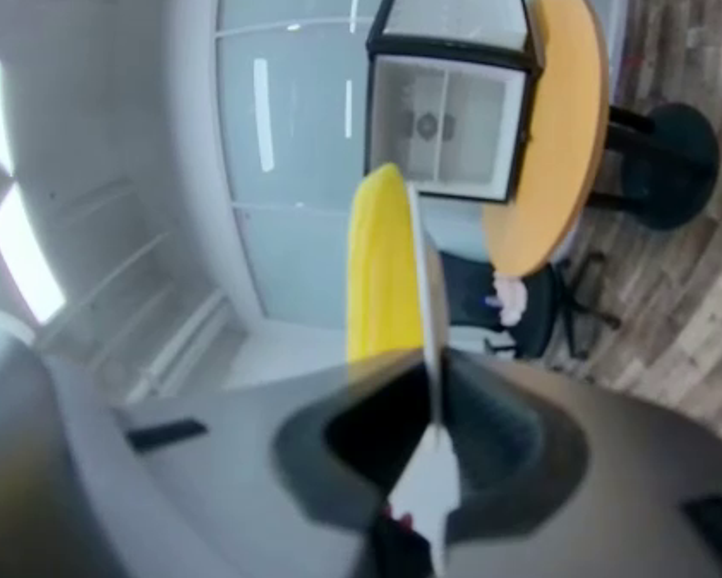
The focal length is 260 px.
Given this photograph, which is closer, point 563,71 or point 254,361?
point 563,71

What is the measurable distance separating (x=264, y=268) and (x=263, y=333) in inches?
31.20

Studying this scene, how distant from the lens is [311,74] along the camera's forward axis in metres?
1.09

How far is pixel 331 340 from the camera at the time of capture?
2.30m

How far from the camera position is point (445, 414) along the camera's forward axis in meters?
0.11

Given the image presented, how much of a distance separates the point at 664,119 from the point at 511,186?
80.2cm

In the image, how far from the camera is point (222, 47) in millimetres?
1096

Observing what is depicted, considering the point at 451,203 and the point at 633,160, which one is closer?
the point at 633,160

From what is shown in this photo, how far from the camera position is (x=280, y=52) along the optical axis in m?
1.05

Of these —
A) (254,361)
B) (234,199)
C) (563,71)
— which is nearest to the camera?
(563,71)

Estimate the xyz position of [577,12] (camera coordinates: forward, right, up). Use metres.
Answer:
(0.197, 0.394, 0.532)

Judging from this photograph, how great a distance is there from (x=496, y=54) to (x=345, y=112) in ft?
3.12

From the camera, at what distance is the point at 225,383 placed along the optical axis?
2.20 meters

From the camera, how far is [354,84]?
107.0 centimetres

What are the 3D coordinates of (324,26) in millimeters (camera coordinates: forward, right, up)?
(912, -280, 1269)

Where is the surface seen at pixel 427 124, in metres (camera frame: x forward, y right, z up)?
(0.735, 0.205, 0.554)

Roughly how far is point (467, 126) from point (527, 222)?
41.0 centimetres

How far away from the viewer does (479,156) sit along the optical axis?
29.20 inches

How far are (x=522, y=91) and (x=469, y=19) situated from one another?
0.828ft

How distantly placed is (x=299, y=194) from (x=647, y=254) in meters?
1.88

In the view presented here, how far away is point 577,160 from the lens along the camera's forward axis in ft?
1.04

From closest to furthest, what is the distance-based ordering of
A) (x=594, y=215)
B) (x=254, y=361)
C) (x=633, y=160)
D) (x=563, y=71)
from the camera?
1. (x=563, y=71)
2. (x=633, y=160)
3. (x=594, y=215)
4. (x=254, y=361)

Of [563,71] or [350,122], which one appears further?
[350,122]
